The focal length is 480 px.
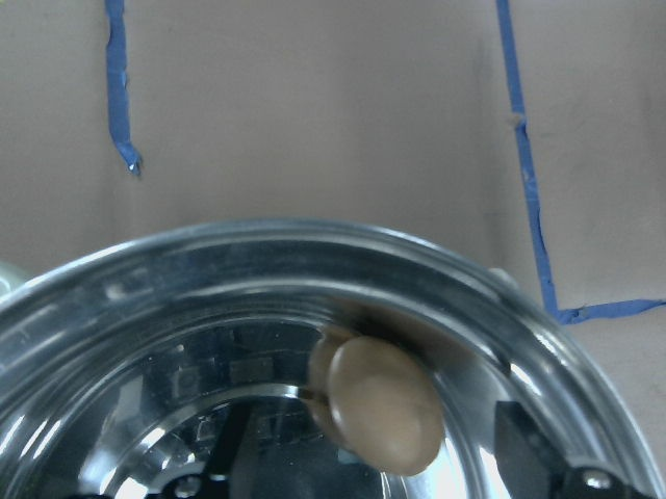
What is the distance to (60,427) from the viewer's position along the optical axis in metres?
0.163

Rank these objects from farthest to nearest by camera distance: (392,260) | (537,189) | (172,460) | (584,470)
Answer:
(537,189)
(172,460)
(392,260)
(584,470)

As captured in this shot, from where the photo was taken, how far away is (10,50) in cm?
24.4

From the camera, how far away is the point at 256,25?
28.2 cm

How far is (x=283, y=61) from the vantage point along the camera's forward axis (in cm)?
28.3

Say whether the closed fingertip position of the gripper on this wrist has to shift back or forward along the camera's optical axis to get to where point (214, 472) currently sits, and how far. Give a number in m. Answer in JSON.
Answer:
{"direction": "back", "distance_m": 0.047}

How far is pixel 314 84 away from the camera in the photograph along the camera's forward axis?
0.938 feet

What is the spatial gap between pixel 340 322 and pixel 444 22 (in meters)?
0.232

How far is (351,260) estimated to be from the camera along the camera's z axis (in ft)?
0.478

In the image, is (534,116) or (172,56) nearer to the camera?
(172,56)

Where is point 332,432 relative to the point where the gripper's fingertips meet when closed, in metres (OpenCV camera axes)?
(-0.014, 0.016, 0.035)

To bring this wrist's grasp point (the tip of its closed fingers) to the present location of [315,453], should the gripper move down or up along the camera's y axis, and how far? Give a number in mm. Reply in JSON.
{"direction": "down", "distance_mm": 33}

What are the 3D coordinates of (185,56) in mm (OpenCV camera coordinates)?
(-85, -107, 268)

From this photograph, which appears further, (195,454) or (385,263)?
(195,454)

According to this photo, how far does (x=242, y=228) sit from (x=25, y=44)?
201 millimetres

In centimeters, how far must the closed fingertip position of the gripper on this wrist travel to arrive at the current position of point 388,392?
2.5

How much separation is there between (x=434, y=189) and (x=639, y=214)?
15.7 cm

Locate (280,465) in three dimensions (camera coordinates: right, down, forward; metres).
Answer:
(-0.025, 0.095, 0.210)

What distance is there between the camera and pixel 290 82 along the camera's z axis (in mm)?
282

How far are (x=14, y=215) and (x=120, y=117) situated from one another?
2.79 inches

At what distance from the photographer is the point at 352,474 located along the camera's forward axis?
8.47 inches

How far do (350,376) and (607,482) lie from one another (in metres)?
0.098

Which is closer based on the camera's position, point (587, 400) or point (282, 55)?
point (587, 400)

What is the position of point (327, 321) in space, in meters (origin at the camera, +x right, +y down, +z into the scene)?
(-0.004, 0.029, 0.188)

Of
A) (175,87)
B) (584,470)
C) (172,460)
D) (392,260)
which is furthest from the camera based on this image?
(175,87)

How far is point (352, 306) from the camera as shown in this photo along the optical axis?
0.564ft

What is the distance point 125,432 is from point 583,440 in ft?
0.543
